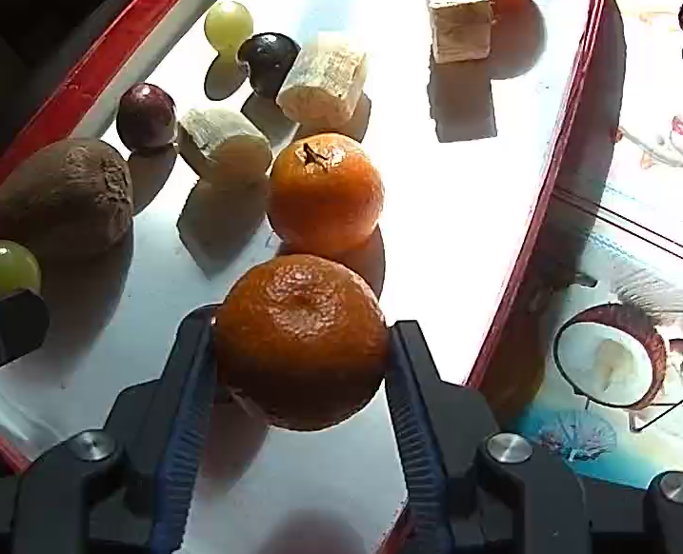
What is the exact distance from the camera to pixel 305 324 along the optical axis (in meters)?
0.111

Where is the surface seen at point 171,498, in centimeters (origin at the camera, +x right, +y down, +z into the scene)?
(-2.3, 3.2, 7.6)

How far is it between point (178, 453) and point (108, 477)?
1.2 centimetres

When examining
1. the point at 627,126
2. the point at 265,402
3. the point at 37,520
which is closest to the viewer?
the point at 37,520

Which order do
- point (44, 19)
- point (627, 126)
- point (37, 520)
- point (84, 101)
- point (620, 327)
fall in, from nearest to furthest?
point (37, 520), point (620, 327), point (627, 126), point (84, 101), point (44, 19)

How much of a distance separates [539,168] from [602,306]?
0.051 metres

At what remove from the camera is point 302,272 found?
0.388 ft

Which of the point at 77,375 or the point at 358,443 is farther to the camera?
the point at 77,375

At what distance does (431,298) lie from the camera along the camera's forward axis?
172 millimetres

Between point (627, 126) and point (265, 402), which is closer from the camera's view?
point (265, 402)

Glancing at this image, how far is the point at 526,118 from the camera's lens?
193mm

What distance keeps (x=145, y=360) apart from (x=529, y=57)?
178 millimetres

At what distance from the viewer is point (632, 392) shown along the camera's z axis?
0.477 feet

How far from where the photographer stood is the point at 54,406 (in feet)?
0.611

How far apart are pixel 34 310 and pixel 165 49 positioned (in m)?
0.168

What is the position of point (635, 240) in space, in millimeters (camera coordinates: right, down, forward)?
(91, -9, 165)

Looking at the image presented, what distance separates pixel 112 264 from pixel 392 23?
0.152 m

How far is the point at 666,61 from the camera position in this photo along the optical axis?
7.52 inches

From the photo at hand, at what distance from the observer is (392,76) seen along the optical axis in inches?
8.59

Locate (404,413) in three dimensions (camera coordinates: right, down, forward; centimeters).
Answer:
(1.1, 2.4, 10.1)

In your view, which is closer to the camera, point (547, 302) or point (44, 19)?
point (547, 302)

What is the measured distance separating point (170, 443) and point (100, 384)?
0.120m

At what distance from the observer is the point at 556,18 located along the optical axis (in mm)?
211
